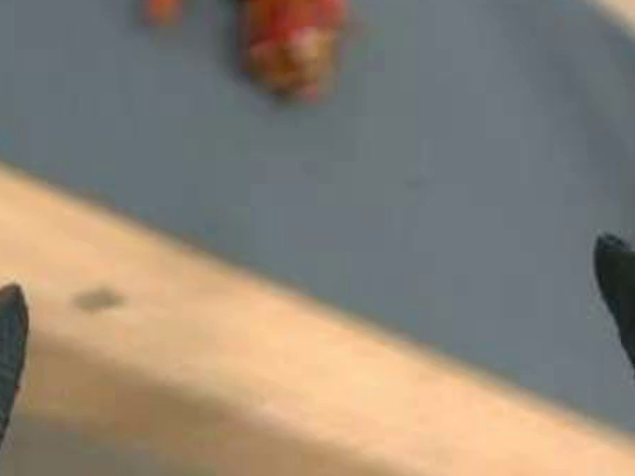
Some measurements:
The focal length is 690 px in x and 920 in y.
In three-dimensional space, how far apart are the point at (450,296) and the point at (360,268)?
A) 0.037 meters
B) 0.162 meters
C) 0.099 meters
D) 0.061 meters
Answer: A
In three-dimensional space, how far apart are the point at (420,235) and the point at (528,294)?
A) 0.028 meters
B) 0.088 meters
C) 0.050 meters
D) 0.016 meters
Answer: C
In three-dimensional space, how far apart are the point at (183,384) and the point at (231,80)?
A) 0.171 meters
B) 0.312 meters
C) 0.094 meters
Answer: C
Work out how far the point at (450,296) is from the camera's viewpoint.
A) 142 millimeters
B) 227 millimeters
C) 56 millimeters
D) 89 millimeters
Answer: B
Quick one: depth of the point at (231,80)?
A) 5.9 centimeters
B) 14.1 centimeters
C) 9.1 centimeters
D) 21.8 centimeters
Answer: D
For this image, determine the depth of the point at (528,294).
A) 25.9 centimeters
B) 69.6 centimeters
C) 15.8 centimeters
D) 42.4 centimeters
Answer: A
